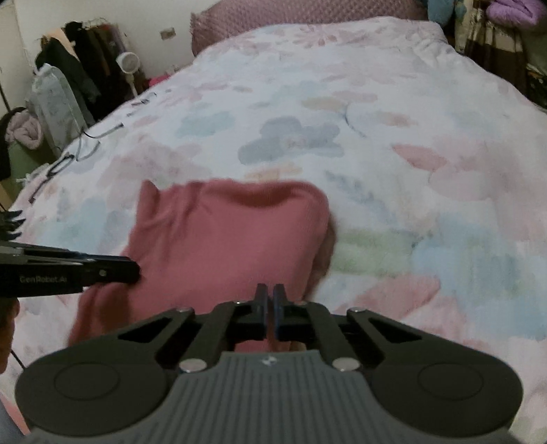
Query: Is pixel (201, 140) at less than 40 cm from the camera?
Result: no
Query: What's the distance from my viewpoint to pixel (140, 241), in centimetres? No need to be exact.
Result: 23 cm
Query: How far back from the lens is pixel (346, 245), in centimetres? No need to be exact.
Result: 24 cm
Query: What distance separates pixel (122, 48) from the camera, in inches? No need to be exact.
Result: 74 in
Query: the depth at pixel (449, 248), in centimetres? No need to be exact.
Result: 21 cm
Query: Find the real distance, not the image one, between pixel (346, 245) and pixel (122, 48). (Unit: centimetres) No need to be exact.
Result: 293 cm
